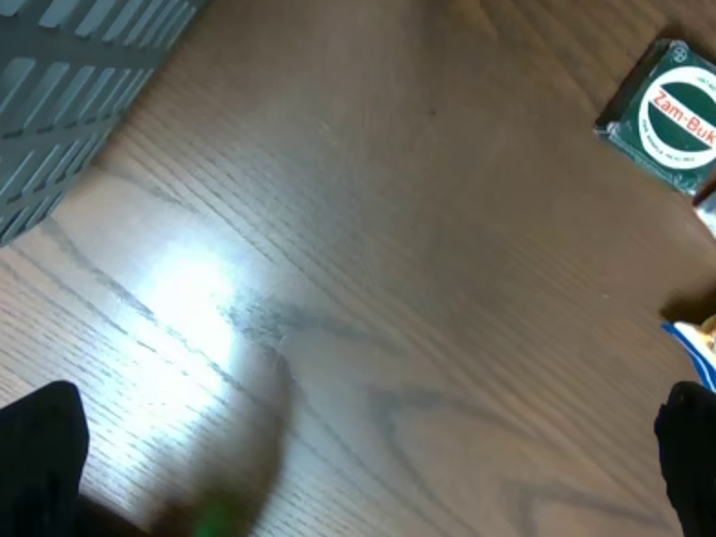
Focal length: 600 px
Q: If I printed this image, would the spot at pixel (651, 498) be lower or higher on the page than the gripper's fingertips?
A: Lower.
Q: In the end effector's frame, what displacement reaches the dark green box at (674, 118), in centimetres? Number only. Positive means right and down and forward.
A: [+17.0, +2.7, +24.6]
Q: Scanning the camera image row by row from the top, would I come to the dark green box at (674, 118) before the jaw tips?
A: Yes.
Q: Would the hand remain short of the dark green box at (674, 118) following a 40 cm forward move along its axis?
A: No.
